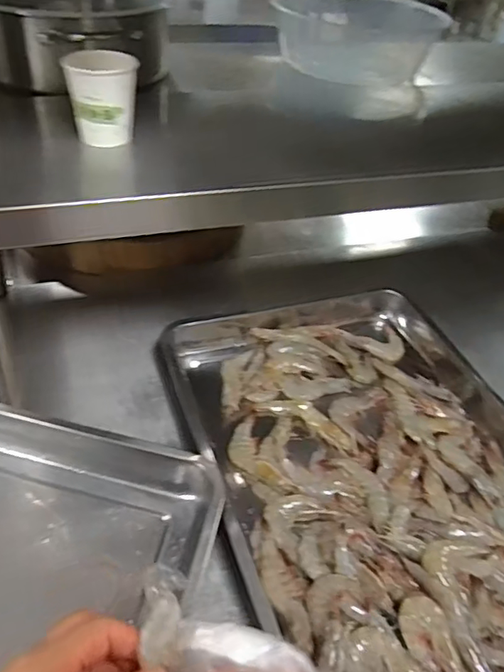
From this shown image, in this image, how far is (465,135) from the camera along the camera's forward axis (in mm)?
1268

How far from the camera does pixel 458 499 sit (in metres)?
0.639

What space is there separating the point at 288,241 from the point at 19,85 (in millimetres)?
615

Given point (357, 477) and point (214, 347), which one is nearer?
point (357, 477)

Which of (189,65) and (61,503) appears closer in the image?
(61,503)

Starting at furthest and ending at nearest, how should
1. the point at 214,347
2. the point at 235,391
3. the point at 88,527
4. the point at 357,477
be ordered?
1. the point at 214,347
2. the point at 235,391
3. the point at 357,477
4. the point at 88,527

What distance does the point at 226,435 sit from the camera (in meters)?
0.677

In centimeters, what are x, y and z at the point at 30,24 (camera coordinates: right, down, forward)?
(-29.1, -41.0, 67.6)

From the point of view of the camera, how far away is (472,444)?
0.690 metres

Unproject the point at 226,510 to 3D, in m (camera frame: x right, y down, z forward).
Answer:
(-0.026, 0.173, 0.553)

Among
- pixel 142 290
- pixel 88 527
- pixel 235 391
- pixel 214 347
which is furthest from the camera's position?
pixel 142 290

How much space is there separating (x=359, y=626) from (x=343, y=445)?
0.211 metres

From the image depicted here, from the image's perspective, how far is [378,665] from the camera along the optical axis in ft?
1.582

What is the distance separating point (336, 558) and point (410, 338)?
39.8 centimetres

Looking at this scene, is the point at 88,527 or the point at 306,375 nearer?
the point at 88,527

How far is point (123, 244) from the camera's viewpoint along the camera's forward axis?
2.990 ft

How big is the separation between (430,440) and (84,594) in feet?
1.425

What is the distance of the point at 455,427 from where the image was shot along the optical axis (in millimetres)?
712

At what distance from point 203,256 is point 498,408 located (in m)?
0.542

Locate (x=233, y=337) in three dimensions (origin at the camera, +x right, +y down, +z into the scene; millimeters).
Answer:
(-29, 1, 819)

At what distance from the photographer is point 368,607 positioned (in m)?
0.505

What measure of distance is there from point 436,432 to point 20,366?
682mm

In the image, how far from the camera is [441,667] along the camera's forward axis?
0.485 metres
